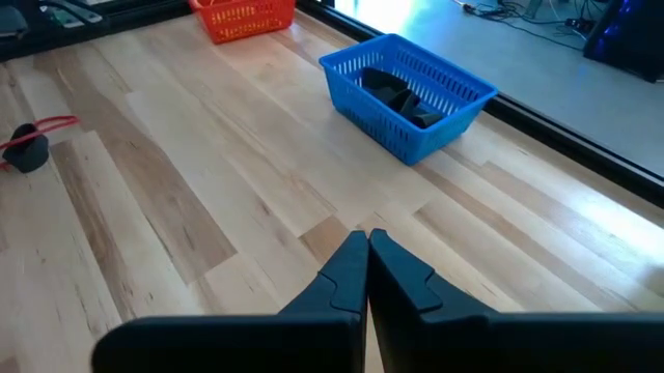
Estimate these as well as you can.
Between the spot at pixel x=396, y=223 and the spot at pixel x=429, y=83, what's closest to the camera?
spot at pixel x=396, y=223
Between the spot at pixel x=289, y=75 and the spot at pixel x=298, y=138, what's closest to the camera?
spot at pixel x=298, y=138
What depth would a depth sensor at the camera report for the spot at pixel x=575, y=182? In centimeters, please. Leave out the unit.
32.5
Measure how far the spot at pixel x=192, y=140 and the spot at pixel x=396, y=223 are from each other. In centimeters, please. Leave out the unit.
22.6
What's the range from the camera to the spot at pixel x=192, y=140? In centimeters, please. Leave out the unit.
35.0
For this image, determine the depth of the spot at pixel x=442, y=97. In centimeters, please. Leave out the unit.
37.3
